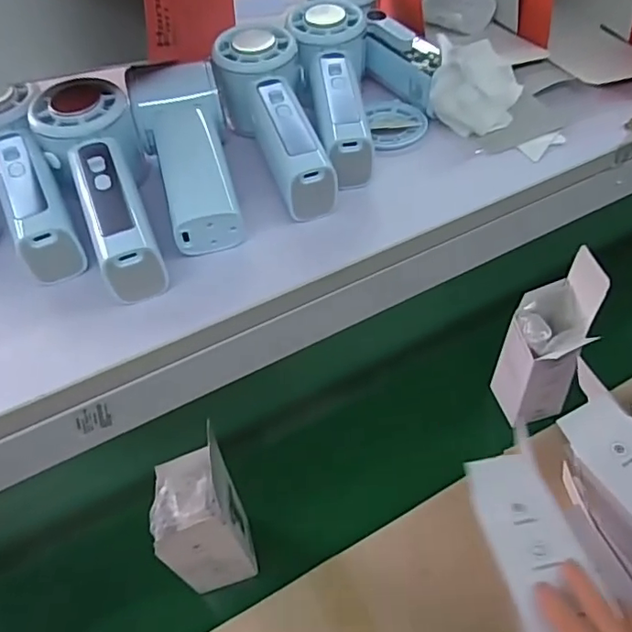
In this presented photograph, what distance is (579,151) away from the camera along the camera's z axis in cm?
36.3

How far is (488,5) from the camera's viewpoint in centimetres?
45.3

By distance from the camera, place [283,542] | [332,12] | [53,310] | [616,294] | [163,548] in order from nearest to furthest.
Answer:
[53,310], [332,12], [163,548], [283,542], [616,294]

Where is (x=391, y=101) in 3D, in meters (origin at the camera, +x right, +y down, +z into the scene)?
(0.058, -0.163, 0.415)

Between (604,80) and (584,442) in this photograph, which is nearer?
(604,80)

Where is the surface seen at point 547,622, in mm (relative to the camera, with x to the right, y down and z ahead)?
(173, 229, 412)

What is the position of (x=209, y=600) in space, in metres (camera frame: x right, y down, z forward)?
(-0.134, 0.358, 0.700)

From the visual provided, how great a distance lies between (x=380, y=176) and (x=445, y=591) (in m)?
0.507

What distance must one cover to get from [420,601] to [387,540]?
0.075 metres

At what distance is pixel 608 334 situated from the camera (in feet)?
3.086

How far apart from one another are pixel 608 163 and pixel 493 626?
0.507 m

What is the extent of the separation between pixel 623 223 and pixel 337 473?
1.981 feet

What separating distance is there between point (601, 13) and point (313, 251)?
1.146 feet

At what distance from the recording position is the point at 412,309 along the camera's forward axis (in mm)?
806

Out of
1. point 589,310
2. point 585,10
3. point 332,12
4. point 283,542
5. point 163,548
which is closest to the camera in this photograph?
point 332,12

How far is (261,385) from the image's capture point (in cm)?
79.6

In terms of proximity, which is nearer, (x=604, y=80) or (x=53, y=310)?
(x=53, y=310)

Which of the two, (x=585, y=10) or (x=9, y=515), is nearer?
(x=585, y=10)

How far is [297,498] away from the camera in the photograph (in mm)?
745

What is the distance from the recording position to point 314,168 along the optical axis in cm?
31.6

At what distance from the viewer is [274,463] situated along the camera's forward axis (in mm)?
762

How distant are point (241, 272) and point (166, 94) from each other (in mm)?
141

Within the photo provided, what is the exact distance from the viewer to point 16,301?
0.316m
